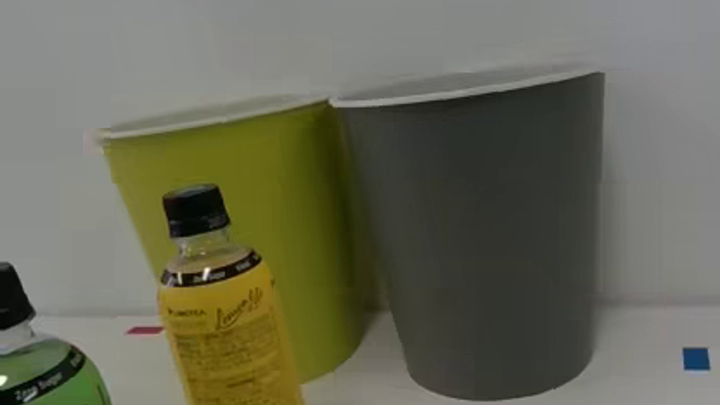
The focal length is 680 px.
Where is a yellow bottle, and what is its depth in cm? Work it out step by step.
Pixel: (224, 319)
Edge pixels: (182, 377), (287, 346)
Size in pixels = sqrt((287 - 182)**2 + (377 - 346)**2) = 109 px
Physical size ~ 5.8 cm
Depth = focal length * physical size / size in pixels = 680 * 5.8 / 109 = 36.2 cm
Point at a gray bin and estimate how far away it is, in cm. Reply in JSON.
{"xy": [485, 218], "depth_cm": 44.8}
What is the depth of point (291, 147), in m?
0.51
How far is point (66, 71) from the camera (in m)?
0.70
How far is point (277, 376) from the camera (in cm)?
37.4
